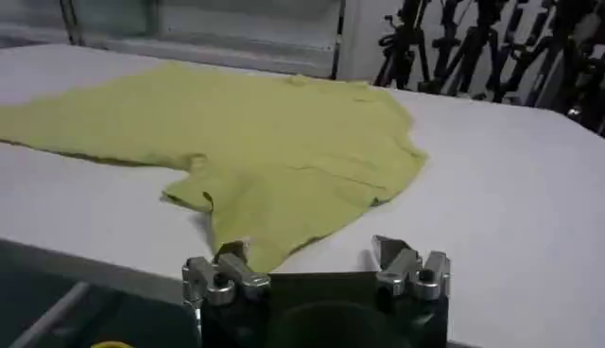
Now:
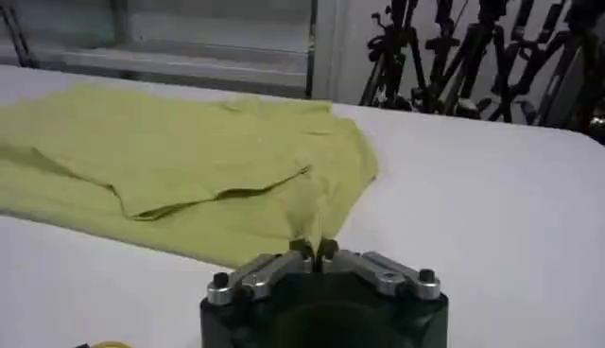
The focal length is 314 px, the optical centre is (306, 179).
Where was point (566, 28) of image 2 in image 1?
[550, 34]
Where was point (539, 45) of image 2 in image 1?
[527, 48]
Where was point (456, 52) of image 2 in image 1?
[457, 51]
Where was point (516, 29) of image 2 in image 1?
[508, 33]
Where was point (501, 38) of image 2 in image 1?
[495, 40]
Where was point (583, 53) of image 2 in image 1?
[564, 55]
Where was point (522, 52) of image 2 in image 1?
[512, 53]
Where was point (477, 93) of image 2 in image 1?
[474, 88]
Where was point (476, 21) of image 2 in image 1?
[475, 25]
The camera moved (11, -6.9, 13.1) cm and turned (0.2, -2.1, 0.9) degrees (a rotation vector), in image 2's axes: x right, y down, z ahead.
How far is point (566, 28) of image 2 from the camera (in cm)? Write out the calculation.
Match in image 1: (550, 34)
Lens distortion: small
Corrected for the turn = (550, 34) rotated by (-0.2, 2.1, -0.9) degrees = (566, 27)
Disparity in y = 27 - 28 = -1 px, too small to triangulate
Depth by eye ≈ 106.2 cm
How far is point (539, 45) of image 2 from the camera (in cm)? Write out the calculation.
Match in image 1: (527, 48)
Lens distortion: small
Corrected for the turn = (527, 48) rotated by (-0.2, 2.1, -0.9) degrees = (542, 42)
Disparity in x = 542 - 539 = 3 px, too small to triangulate
Depth by eye ≈ 108.2 cm
